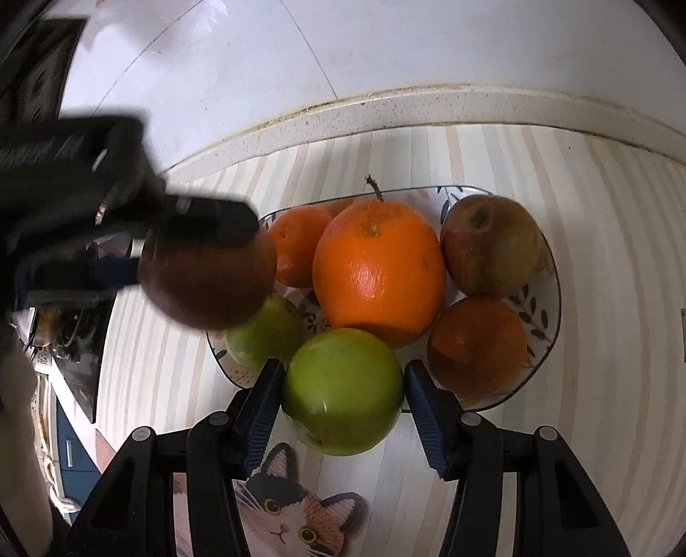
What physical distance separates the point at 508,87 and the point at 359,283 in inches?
10.62

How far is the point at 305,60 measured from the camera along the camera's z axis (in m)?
0.219

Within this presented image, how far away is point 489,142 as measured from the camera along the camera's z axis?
0.229 metres

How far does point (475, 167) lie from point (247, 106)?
27.2 centimetres

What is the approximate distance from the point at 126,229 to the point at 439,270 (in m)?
0.138

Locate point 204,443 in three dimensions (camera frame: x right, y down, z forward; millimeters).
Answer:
(-38, 44, 58)

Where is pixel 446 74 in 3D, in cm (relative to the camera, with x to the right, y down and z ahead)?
(10.4, -21.1, 21.1)

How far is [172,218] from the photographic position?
0.250 ft

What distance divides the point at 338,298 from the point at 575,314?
173 mm

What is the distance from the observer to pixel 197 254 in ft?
0.326

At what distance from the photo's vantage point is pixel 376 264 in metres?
0.130

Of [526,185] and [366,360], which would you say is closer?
[366,360]

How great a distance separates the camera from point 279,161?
1.076 ft

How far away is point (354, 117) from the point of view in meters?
0.276

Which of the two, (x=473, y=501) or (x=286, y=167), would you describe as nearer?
(x=473, y=501)

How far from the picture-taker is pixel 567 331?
5.76 inches

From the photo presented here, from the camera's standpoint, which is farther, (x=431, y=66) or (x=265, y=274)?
(x=431, y=66)
